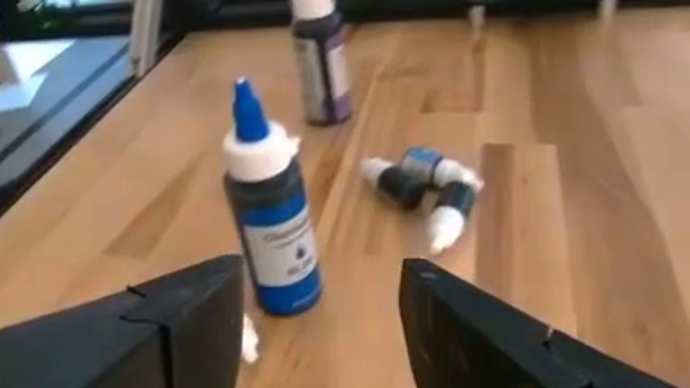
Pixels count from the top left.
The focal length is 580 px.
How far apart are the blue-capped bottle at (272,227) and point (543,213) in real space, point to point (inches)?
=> Just about 6.2 inches.
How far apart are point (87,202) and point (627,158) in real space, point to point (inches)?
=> Just about 13.3 inches.
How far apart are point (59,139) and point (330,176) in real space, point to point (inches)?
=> Just about 9.6 inches.
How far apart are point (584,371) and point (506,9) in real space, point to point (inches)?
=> Just about 20.4 inches.
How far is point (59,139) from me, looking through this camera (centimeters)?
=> It's about 45.2 centimeters away.
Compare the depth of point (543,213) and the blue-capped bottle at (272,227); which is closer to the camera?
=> the blue-capped bottle at (272,227)
